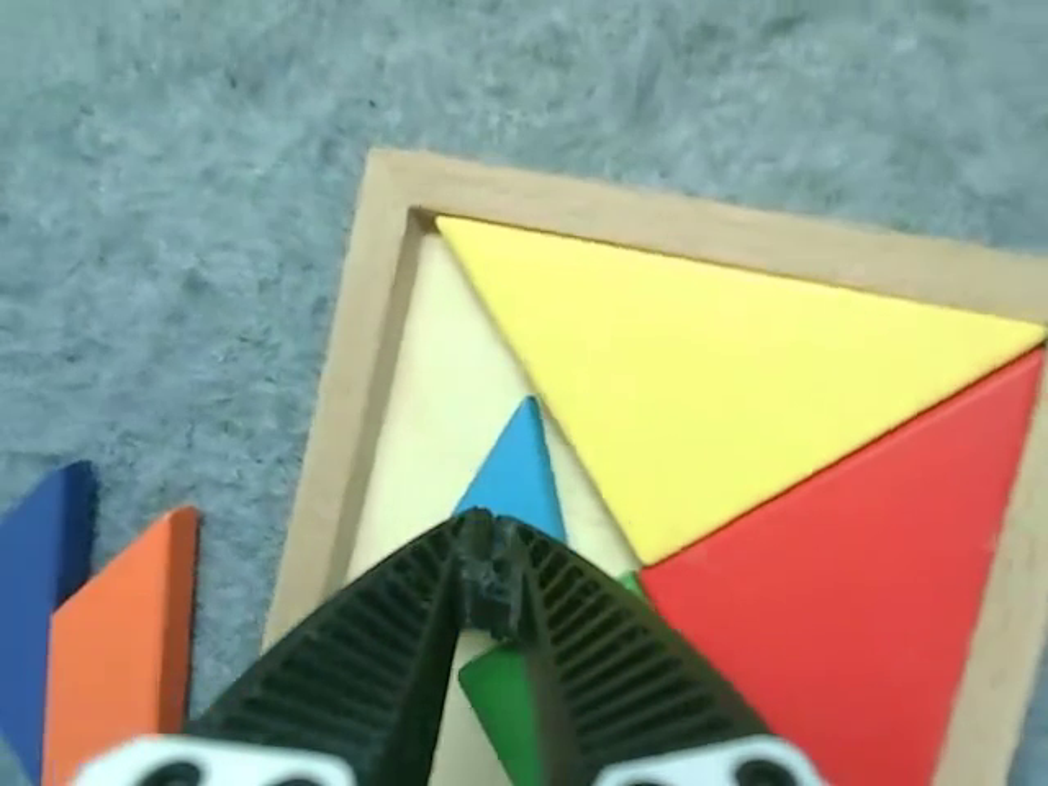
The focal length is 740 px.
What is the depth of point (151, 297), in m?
0.151
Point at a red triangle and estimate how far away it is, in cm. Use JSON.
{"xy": [835, 598], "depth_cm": 11.2}
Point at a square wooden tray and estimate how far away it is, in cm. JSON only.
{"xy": [362, 503], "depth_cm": 13.7}
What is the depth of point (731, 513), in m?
0.116
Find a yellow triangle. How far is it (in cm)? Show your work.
Location: (700, 383)
Edges: (692, 541), (742, 270)
Size in the image = √((742 - 692)² + (541 - 270)²) = 276 px
Real size ≈ 4.3 cm
Distance from the camera = focal length · real size / size in the image = 740 · 4.3 / 276 = 11.5 cm
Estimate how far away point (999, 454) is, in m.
0.107
